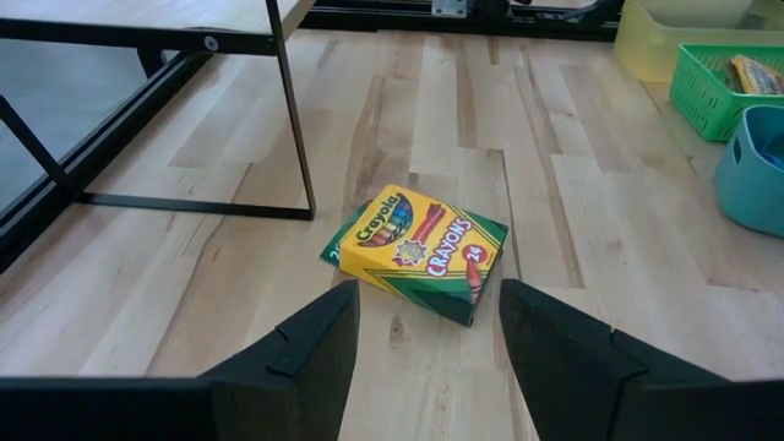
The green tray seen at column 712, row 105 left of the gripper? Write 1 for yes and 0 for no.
0

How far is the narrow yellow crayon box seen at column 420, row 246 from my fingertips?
~15.5 cm

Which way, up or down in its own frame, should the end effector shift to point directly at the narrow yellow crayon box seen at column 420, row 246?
Down

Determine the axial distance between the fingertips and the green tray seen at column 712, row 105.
~30.0 cm

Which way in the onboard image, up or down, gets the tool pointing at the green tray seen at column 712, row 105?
Up

